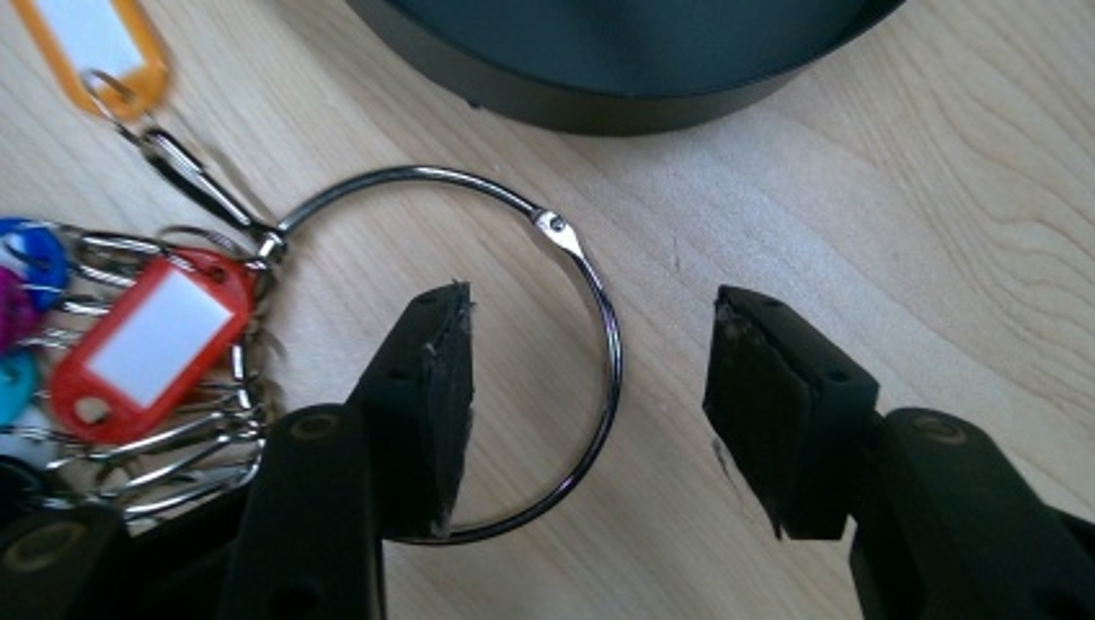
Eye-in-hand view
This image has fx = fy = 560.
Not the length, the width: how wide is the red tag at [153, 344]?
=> 22 mm
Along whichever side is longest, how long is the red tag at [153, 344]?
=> 47 mm
